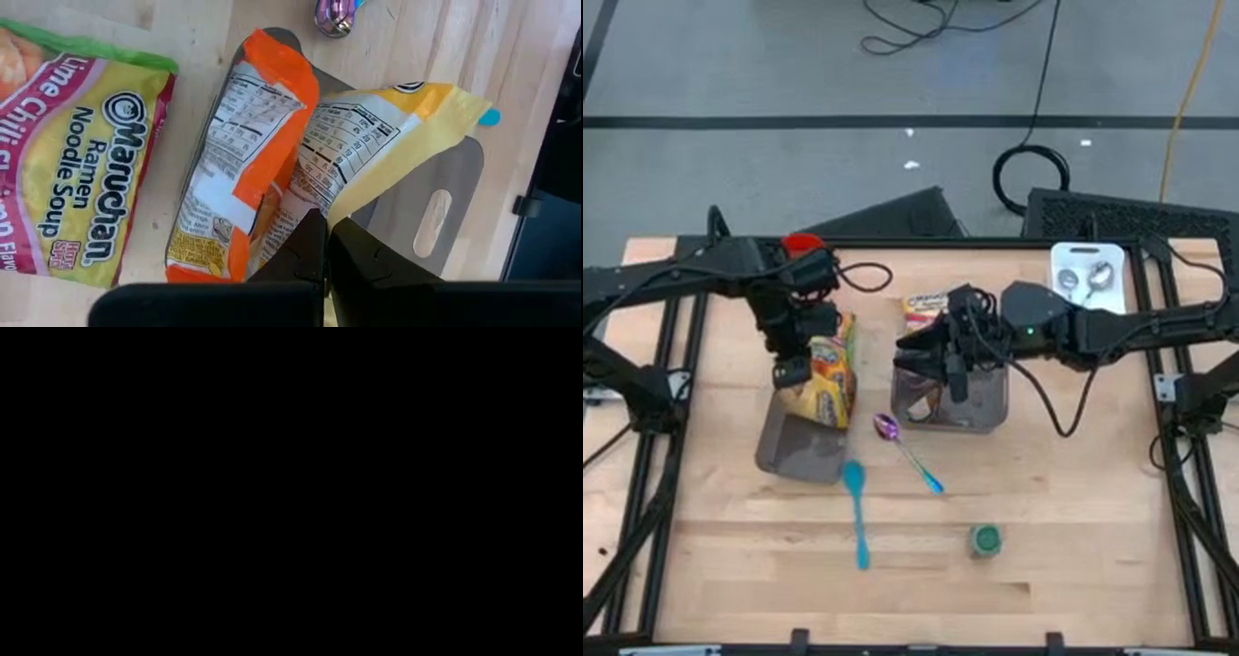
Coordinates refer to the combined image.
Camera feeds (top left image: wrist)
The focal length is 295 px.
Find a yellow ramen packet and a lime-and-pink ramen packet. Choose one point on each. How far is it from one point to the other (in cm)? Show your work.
Yellow ramen packet: at (381, 146), depth ~ 9.9 cm
Lime-and-pink ramen packet: at (82, 173), depth ~ 14.9 cm
Gap across the image ~ 13.8 cm
Depth gap = 14.9 - 9.9 = 5.0 cm
Straight-line distance = sqrt(gap across the image**2 + depth gap**2) = sqrt(13.8**2 + 5.0**2) = 14.7 cm
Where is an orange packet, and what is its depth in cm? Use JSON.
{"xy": [245, 164], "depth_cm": 9.0}
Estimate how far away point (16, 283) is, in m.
0.178
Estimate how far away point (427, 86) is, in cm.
10.4
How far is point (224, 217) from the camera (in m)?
0.092
